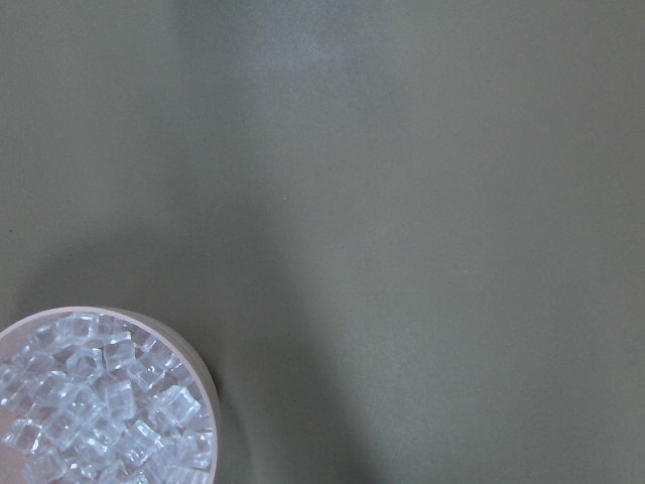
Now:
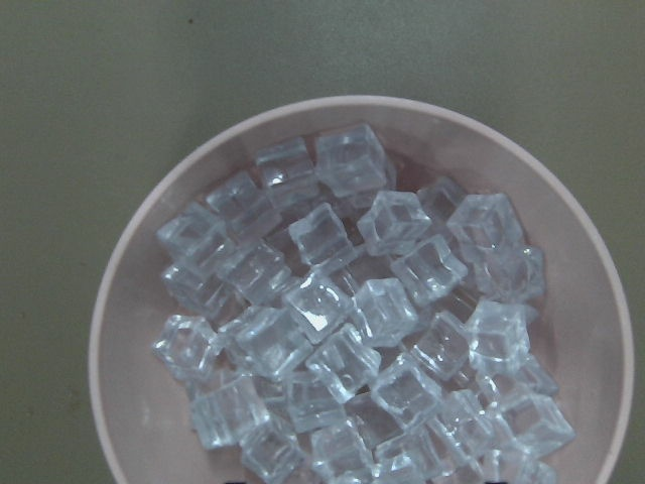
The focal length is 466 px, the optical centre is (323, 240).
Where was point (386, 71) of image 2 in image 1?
[133, 240]
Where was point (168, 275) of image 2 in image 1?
[0, 402]
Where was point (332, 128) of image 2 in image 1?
[58, 317]
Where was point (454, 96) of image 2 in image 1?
[176, 248]
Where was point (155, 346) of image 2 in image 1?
[4, 440]
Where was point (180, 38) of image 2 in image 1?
[8, 241]
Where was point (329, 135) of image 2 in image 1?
[60, 319]
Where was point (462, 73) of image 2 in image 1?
[178, 233]
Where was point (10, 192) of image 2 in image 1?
out of view
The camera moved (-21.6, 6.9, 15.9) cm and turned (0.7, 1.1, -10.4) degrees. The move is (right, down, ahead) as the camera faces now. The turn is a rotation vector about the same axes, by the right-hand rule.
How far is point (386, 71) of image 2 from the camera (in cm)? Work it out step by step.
Match in image 1: (133, 240)
Lens distortion: small
With the camera's turn undone = (133, 240) rotated by (-0.7, -1.1, 10.4) degrees = (125, 210)
Disparity in x = 125 - 386 = -261 px
Pixels from centre = 125 - 323 = -198 px
Depth = (focal length * move right - pixels from centre * move ahead) / disparity = (466 * (-21.6) - (-198) * 15.9) / (-261) = (-10065.6 - (-3148.2)) / (-261) = -6917.4 / (-261) = 26.5 cm
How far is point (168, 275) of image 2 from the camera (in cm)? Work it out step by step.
Match in image 1: (0, 402)
Lens distortion: small
With the camera's turn undone = (0, 402) rotated by (-0.7, -1.1, 10.4) degrees = (-40, 348)
Disparity in x = -40 - 168 = -208 px
Pixels from centre = -40 - 323 = -363 px
Depth = (focal length * move right - pixels from centre * move ahead) / disparity = (466 * (-21.6) - (-363) * 15.9) / (-208) = (-10065.6 - (-5771.7)) / (-208) = -4293.9 / (-208) = 20.6 cm
